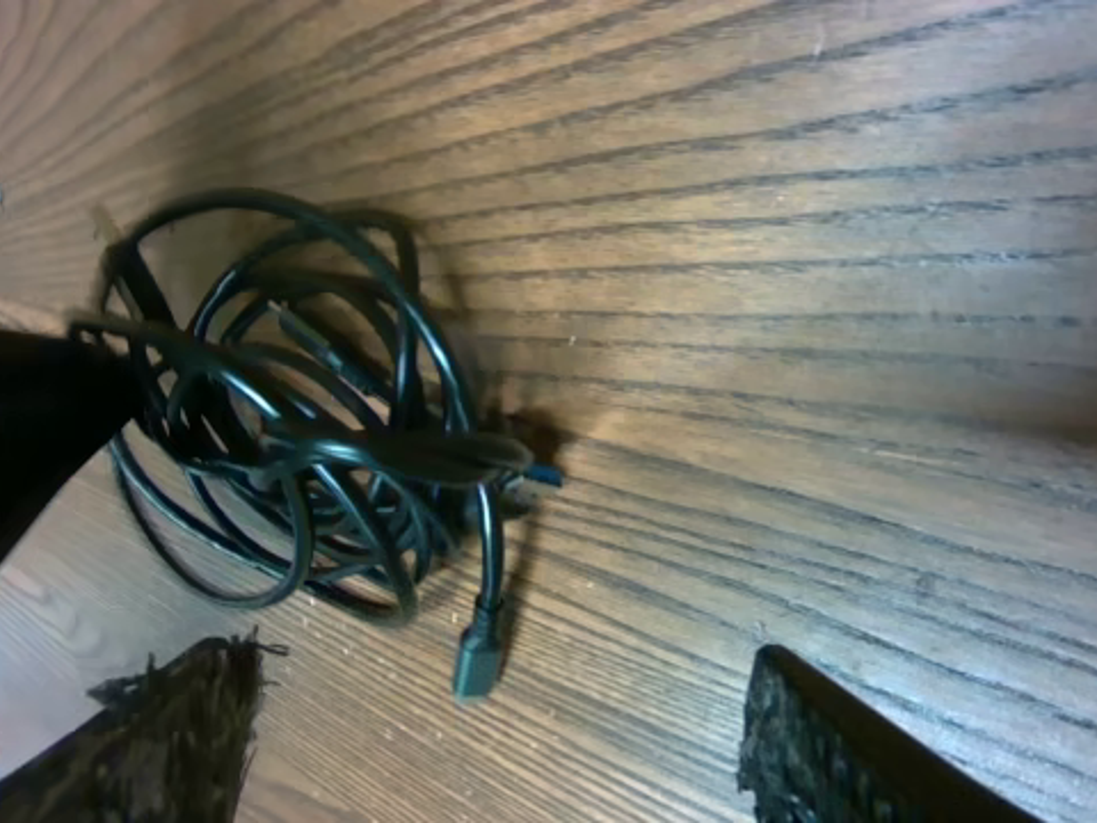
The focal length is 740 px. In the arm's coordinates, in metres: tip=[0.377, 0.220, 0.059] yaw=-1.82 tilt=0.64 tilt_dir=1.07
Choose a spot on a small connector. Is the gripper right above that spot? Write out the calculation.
Small connector: at (481, 643)
Where the gripper would land: (708, 511)
Gap right in the image ≈ -0.053 m
Gap up in the image ≈ -0.048 m
Image right, in the arm's axes = (cos(yaw), sin(yaw)) = (cos(-1.82), sin(-1.82)) = (-0.247, -0.969)
Image up, in the arm's axes = (-sin(yaw), cos(yaw)) = (0.969, -0.247)
Move = gap right × image right + gap up × image up = -0.053 × (-0.247, -0.969) + (-0.048) × (0.969, -0.247) = (-0.033, 0.063) m
New position = tip + move = (0.377, 0.220) + (-0.033, 0.063) = (0.344, 0.283) m
Distance to move = √((-0.033)² + 0.063²) = 0.071 m
Lined up (within 0.02 m)? 0.071 ≥ 0.02, so no
